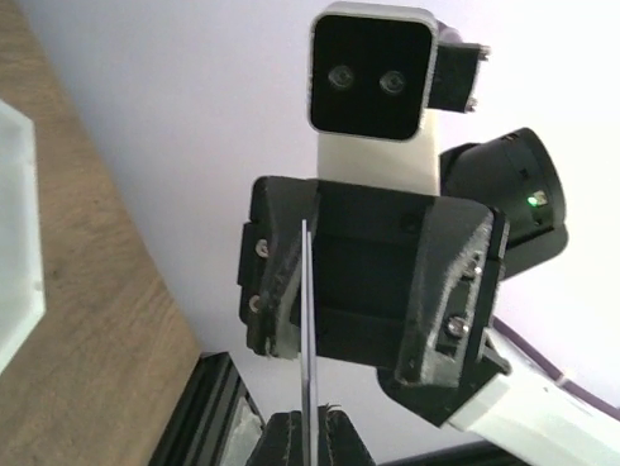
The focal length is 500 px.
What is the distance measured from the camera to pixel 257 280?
7.78 inches

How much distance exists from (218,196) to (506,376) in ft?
1.41

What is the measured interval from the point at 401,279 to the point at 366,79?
0.07 m

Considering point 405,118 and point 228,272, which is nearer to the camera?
point 405,118

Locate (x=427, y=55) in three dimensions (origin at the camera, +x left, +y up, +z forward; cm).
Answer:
(-3.9, 5.9, 16.8)

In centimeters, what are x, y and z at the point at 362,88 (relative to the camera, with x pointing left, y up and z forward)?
(-1.8, 5.1, 17.8)

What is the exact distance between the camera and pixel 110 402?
1.442 ft

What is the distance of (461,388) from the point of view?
28.5cm

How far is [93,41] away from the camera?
0.57 metres

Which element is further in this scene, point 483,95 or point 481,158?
point 483,95

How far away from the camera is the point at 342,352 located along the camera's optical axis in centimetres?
19.0

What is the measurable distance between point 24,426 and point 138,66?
1.332 feet

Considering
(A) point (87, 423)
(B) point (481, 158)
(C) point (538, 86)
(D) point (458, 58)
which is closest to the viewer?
(D) point (458, 58)

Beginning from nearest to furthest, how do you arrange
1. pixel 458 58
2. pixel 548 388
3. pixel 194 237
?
1. pixel 458 58
2. pixel 548 388
3. pixel 194 237

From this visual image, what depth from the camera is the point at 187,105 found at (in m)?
0.59

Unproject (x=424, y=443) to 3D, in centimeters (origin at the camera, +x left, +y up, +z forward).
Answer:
(-17.7, -32.5, 74.7)

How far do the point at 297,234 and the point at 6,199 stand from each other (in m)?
0.25

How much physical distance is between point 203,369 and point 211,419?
81mm

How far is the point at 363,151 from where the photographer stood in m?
0.19

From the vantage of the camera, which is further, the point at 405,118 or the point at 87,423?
the point at 87,423

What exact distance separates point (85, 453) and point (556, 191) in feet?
1.28

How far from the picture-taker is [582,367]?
68.1 cm

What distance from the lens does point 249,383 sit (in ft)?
2.39
